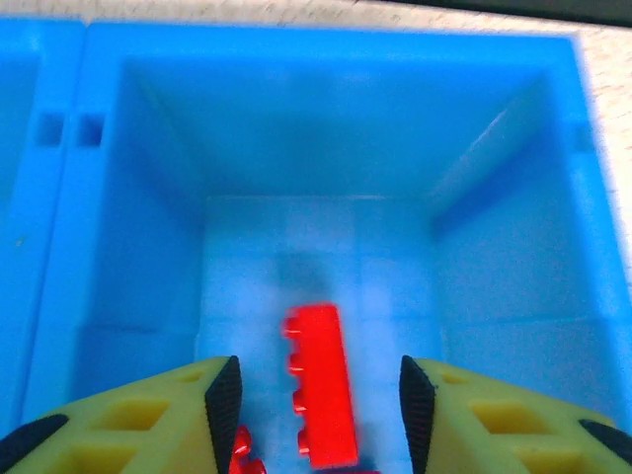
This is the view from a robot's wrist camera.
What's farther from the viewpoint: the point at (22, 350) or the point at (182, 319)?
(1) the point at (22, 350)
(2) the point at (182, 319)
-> 2
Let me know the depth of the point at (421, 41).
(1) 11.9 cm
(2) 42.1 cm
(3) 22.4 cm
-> 1
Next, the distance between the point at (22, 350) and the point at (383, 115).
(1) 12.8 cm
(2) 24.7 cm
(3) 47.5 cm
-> 1
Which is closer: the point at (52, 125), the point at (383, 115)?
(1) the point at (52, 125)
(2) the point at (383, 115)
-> 1
